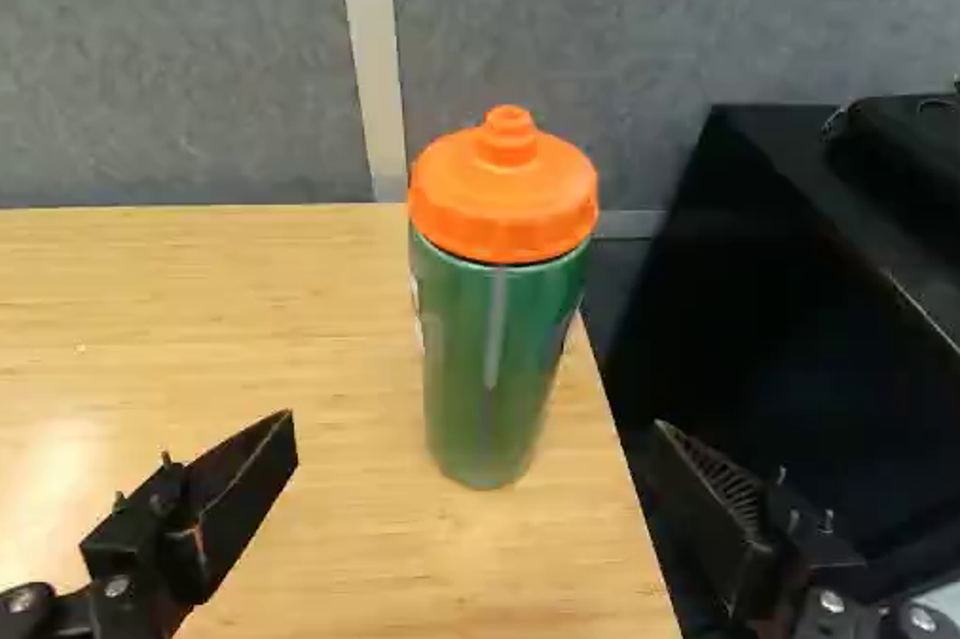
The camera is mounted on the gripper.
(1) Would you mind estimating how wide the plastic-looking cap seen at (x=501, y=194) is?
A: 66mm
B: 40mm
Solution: A
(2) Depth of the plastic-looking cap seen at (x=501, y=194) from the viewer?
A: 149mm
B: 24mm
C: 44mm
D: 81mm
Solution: A
